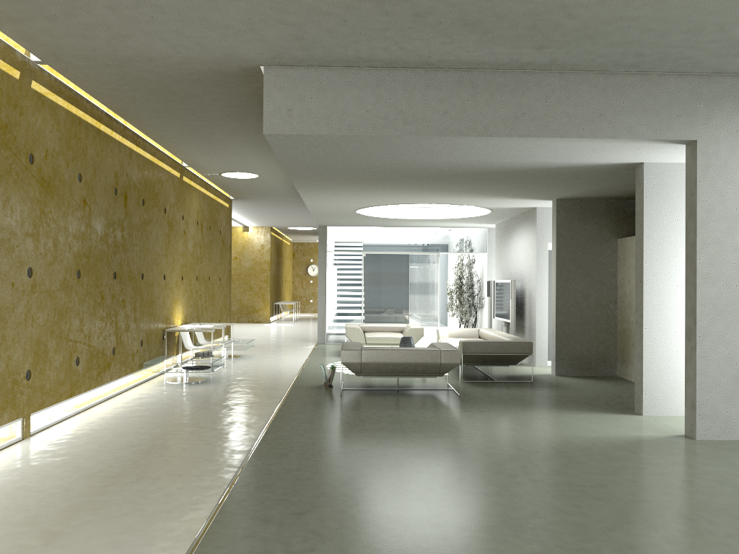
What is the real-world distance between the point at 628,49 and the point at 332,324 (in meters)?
10.4

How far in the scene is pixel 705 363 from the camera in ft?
18.9

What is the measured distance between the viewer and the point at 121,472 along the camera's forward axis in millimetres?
4624

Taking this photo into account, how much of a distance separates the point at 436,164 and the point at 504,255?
6.42 m

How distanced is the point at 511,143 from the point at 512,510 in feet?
11.2

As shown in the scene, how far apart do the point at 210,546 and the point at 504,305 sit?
948 cm

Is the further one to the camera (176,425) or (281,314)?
(281,314)

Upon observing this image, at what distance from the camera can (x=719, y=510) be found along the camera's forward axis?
394 cm

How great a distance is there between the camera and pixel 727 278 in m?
5.76

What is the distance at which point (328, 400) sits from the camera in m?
7.52

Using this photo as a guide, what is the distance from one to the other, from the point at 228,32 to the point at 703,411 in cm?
519

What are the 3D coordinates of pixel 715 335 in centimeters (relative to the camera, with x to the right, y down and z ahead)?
(311, 52, 576)

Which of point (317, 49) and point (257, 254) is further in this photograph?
point (257, 254)

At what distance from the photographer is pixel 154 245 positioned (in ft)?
30.0

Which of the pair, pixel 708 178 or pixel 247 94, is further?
pixel 247 94

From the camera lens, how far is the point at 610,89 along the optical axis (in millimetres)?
5757

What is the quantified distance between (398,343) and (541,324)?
2674 millimetres

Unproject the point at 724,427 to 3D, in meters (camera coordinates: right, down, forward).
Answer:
(3.19, 1.35, 5.75)

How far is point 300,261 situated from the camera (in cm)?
2974

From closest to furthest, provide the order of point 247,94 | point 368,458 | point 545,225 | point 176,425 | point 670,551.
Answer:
1. point 670,551
2. point 368,458
3. point 176,425
4. point 247,94
5. point 545,225

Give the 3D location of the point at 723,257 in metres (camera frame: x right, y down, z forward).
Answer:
(3.19, -0.17, 5.76)

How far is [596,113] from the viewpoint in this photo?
18.9ft

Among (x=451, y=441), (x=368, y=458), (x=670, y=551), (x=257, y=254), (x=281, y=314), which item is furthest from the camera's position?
(x=281, y=314)
